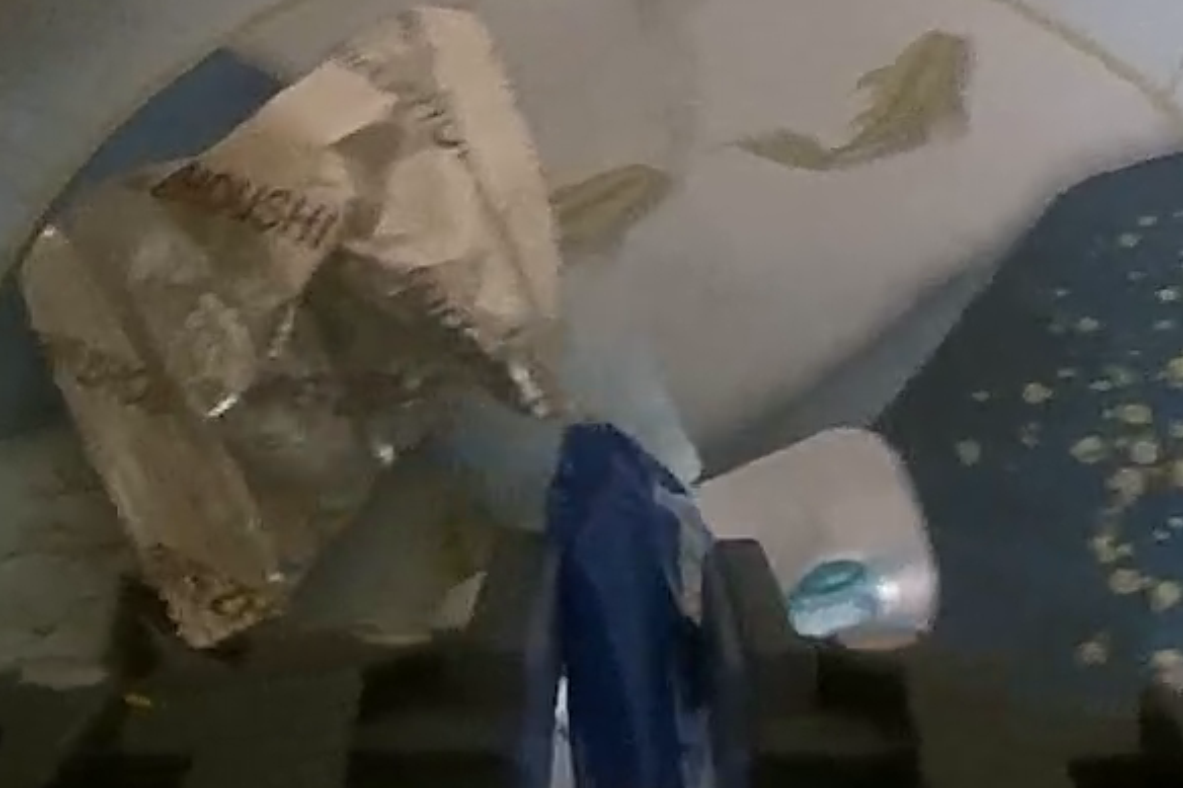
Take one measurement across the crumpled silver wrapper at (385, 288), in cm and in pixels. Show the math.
True span ≈ 8.3 cm
Endpoints: (86, 456), (550, 197)
Span in pixels = sqrt((550 - 86)^2 + (456 - 197)^2) = 531 px
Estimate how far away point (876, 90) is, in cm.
28.6
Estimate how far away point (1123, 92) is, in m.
0.29
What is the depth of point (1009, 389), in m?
0.25
